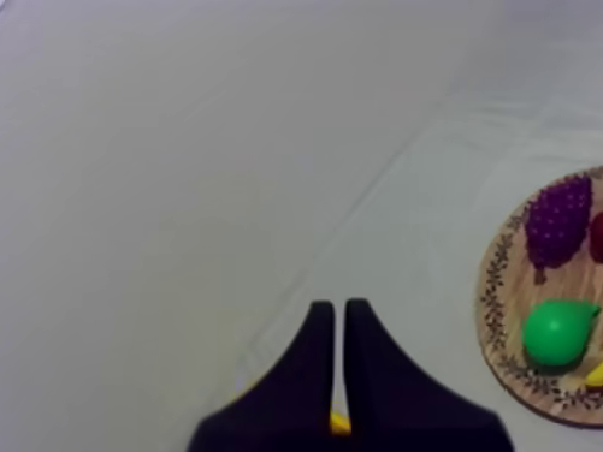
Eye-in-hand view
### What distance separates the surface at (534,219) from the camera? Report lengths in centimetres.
About 50 cm

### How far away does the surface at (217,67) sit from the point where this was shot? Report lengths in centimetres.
About 63 cm

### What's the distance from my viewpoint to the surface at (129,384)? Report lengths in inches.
About 26 in

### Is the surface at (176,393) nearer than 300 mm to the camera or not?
No

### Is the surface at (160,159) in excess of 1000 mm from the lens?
No

